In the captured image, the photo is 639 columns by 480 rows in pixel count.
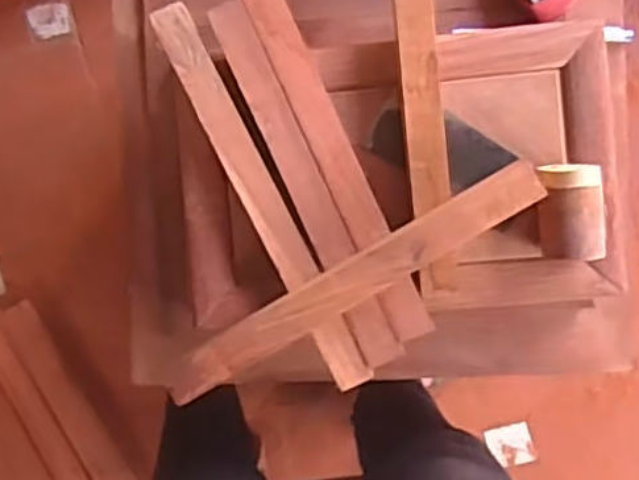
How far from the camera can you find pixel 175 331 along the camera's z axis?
30.72 inches

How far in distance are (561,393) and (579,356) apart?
1.796 feet

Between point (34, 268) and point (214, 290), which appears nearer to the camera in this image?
point (214, 290)

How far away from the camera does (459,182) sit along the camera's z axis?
72.1 cm

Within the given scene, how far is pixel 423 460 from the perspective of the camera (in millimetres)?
758

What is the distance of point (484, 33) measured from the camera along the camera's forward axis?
0.701 metres

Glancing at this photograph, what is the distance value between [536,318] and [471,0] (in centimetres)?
30.1

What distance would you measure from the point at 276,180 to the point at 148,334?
8.18 inches

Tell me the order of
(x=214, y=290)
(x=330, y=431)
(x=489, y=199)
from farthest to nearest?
(x=330, y=431)
(x=214, y=290)
(x=489, y=199)

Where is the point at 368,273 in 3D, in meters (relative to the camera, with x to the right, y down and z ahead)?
(0.038, 0.026, 0.668)

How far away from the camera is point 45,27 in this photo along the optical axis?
1.263 m

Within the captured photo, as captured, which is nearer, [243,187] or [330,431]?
[243,187]

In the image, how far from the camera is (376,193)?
71.7 centimetres

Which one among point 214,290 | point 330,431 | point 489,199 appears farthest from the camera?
point 330,431

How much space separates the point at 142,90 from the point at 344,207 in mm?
238

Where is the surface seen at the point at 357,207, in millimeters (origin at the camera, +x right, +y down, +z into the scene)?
(31, -28, 694)

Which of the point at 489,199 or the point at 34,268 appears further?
the point at 34,268

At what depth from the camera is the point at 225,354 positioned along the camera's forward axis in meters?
0.677

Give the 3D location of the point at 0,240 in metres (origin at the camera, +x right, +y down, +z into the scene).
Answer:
(-0.522, 0.001, 1.307)

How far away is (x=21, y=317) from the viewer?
130.2 cm

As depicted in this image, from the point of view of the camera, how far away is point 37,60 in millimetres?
1272

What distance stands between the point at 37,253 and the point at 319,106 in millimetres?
788

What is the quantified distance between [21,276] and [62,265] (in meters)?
0.070
